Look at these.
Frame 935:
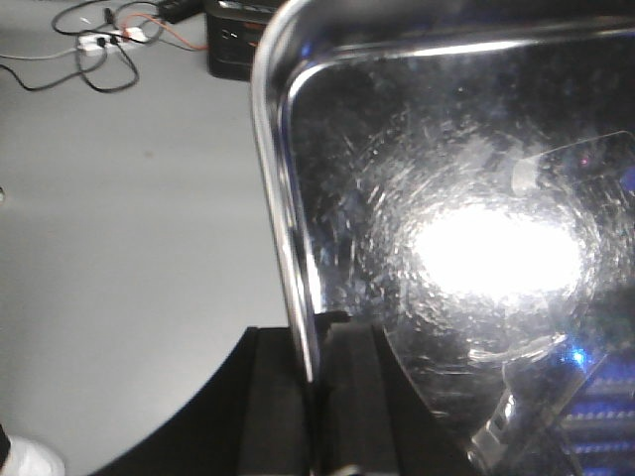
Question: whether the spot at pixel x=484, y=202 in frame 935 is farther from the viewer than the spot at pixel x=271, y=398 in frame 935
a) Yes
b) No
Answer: a) Yes

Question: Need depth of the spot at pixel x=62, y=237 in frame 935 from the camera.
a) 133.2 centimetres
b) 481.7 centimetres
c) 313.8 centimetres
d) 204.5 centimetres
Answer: a) 133.2 centimetres

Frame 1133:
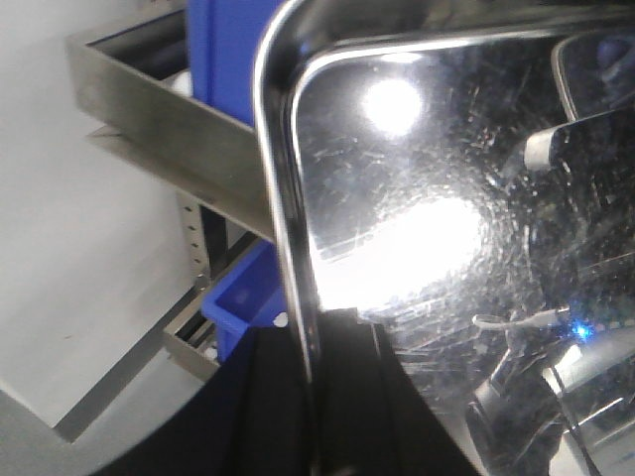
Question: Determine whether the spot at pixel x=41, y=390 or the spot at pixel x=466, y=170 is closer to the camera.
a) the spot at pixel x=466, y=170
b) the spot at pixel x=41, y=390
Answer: a) the spot at pixel x=466, y=170

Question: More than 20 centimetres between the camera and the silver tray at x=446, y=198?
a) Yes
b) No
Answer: b) No

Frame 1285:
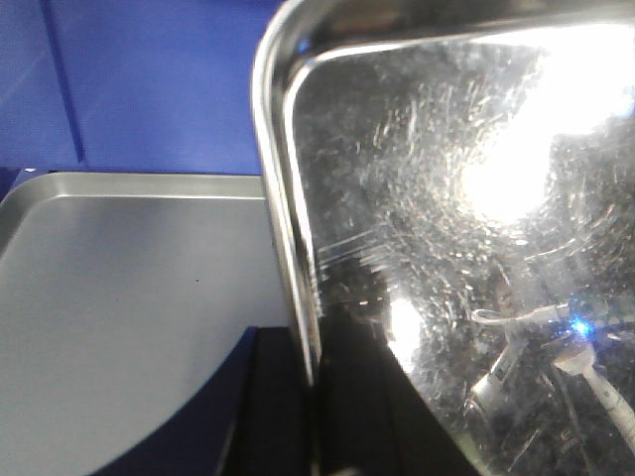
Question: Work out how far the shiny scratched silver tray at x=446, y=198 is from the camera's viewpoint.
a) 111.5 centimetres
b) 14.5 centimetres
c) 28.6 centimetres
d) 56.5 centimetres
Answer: b) 14.5 centimetres

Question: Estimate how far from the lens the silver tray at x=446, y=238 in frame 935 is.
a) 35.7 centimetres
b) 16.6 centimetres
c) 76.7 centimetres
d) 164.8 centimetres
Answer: b) 16.6 centimetres

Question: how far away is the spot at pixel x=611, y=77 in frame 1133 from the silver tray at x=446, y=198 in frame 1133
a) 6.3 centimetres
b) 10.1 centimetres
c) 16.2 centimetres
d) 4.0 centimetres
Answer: a) 6.3 centimetres

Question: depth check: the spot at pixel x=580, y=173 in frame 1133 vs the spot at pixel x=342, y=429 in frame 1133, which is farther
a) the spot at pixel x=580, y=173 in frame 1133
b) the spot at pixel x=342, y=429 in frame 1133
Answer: a) the spot at pixel x=580, y=173 in frame 1133

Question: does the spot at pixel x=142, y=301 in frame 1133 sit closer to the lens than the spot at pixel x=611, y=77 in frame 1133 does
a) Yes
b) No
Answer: b) No

